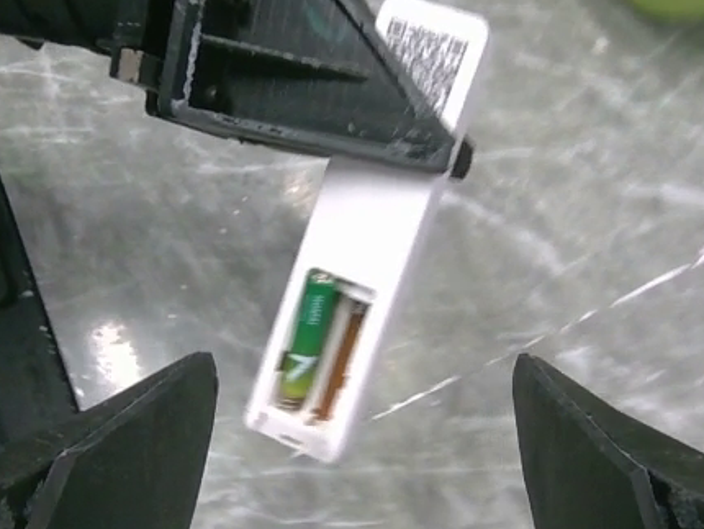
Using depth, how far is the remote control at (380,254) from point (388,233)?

Around 0.007 meters

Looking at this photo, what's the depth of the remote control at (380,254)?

Around 0.201 meters

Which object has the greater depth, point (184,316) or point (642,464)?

Point (184,316)

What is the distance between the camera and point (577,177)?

Around 0.449 meters

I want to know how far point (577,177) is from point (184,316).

Around 0.282 meters

